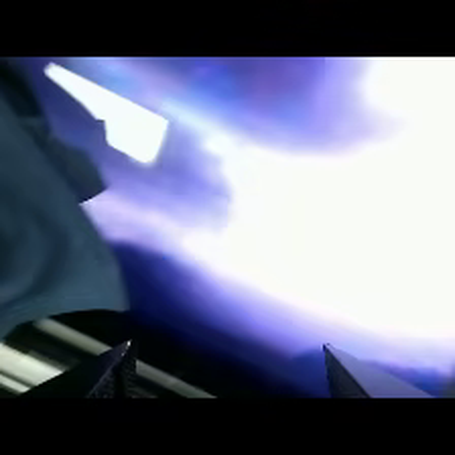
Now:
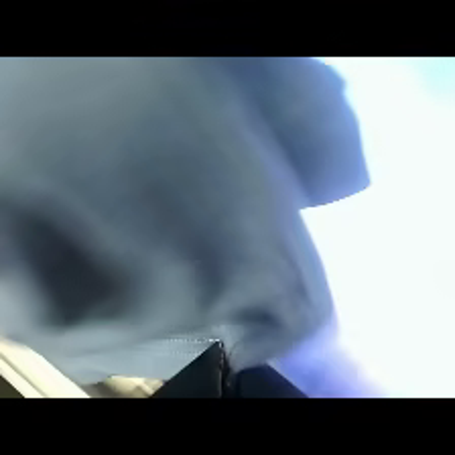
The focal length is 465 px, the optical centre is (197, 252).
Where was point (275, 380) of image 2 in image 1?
on the gripper
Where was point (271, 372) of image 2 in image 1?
on the gripper
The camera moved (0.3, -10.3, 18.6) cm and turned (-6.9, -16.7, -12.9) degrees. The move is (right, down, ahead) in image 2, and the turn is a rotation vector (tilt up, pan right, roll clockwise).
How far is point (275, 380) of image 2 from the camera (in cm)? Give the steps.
Same point in image 1: it moves with the camera, so can't triangulate
Estimated depth ≈ 14.9 cm
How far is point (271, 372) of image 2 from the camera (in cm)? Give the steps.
Same point in image 1: it moves with the camera, so can't triangulate
Estimated depth ≈ 15.6 cm
